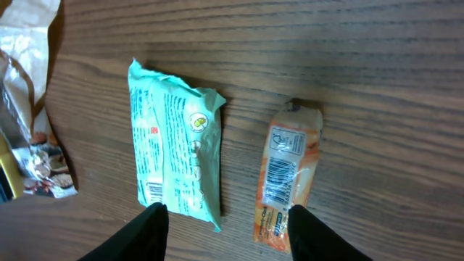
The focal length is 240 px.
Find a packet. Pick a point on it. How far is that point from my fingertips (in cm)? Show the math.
Where the fingertips would meet: pixel (229, 215), depth: about 9.5 cm
Packet: pixel (175, 112), depth: about 15.1 cm
Ahead = object depth - fingertip depth = 15.1 - 9.5 = 5.6 cm
Right of the fingertips: about -3.5 cm
Down from the fingertips: about -4.6 cm
Total distance = sqrt(ahead^2 + right^2 + down^2) = sqrt(5.6^2 + (-3.5)^2 + (-4.6)^2) = 8.0 cm
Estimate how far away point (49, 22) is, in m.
0.197
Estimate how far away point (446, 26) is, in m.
0.124
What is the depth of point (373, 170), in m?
0.154
